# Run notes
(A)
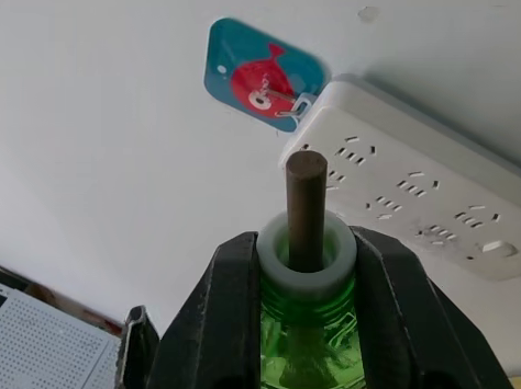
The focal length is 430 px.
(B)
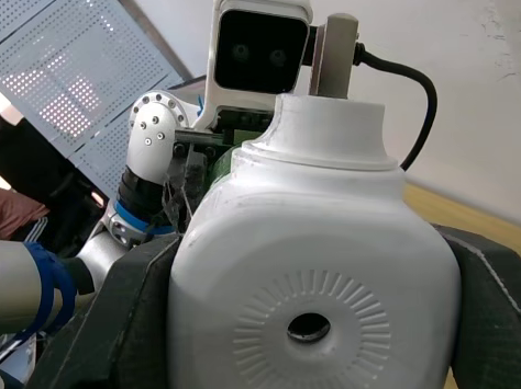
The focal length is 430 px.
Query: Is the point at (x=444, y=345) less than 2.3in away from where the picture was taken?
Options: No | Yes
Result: No
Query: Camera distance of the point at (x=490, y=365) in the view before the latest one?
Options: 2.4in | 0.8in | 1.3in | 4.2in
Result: 2.4in
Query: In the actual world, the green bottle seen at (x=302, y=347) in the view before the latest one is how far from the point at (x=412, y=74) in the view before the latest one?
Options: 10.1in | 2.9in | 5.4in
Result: 5.4in
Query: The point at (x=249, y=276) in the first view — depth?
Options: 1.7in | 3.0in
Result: 3.0in
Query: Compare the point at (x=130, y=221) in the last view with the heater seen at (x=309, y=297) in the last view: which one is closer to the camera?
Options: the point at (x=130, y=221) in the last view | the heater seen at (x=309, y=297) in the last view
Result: the heater seen at (x=309, y=297) in the last view
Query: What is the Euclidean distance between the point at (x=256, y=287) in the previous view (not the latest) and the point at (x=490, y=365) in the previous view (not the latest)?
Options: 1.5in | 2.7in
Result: 1.5in
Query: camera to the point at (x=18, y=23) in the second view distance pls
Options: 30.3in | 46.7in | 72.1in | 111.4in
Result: 46.7in
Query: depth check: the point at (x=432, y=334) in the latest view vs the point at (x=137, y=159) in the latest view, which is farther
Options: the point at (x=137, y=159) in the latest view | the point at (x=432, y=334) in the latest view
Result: the point at (x=137, y=159) in the latest view
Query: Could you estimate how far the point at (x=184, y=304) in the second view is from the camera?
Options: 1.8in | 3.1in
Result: 3.1in
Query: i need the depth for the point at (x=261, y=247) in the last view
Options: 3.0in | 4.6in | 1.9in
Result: 3.0in
